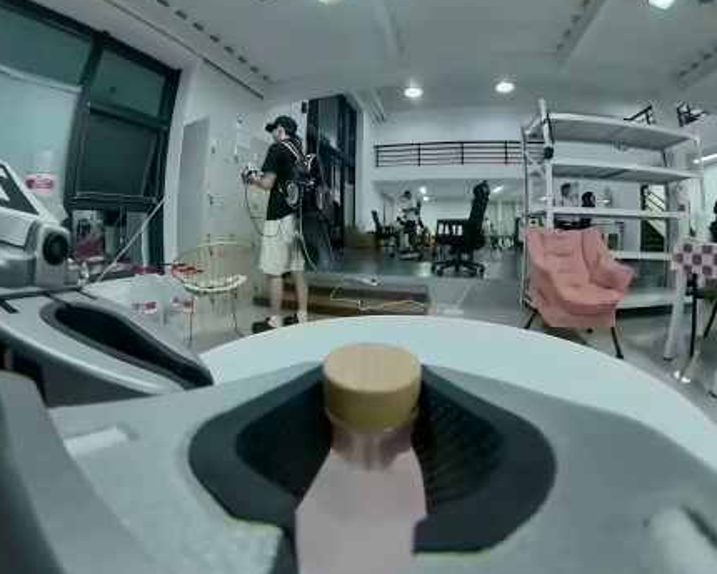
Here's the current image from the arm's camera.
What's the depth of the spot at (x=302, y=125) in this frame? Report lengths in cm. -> 365.2
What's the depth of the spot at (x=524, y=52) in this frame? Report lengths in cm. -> 165.5
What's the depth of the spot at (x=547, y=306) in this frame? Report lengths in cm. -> 137.8
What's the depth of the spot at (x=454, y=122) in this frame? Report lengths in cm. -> 426.5
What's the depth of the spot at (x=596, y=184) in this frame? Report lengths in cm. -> 334.4
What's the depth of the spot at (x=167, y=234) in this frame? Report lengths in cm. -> 213.2
